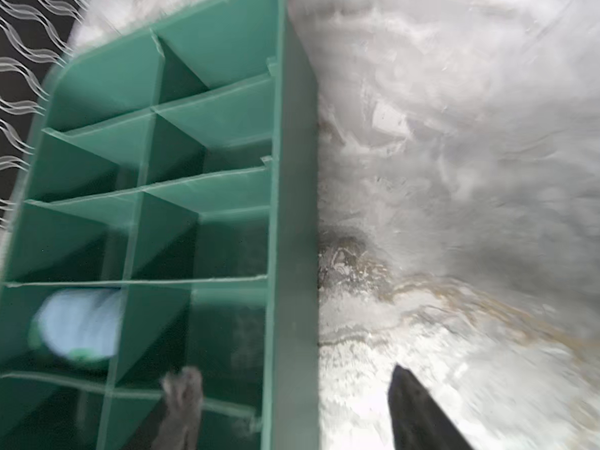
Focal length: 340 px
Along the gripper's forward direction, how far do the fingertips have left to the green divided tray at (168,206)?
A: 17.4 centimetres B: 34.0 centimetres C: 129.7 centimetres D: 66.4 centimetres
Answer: A
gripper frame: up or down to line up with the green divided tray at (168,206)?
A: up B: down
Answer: B
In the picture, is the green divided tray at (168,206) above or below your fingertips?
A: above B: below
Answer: A
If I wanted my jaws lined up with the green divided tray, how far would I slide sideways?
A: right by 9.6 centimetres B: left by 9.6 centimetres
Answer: B
